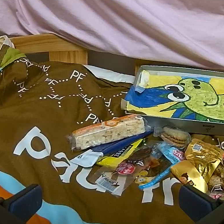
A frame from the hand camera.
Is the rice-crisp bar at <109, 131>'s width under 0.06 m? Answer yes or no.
Yes
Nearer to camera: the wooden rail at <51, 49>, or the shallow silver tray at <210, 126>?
shallow silver tray
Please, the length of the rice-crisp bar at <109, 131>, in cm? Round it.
14
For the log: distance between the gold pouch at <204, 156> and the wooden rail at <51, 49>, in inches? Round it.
20
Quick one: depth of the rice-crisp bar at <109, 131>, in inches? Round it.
14
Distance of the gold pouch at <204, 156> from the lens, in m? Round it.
0.33
